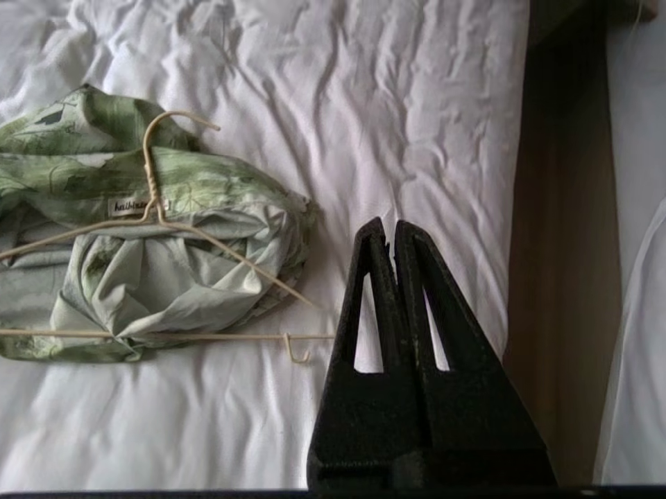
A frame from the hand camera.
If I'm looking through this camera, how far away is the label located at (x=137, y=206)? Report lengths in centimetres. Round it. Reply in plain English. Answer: The estimated depth of the label located at (x=137, y=206) from the camera is 42 cm.
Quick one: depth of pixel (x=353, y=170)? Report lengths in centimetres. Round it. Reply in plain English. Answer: The camera is separated from pixel (x=353, y=170) by 58 cm.
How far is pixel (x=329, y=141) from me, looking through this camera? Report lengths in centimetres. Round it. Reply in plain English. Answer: From the viewpoint of this photo, pixel (x=329, y=141) is 58 cm away.
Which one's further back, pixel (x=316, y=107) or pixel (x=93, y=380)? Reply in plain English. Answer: Comparing pixel (x=93, y=380) and pixel (x=316, y=107), the more distant object is pixel (x=316, y=107).
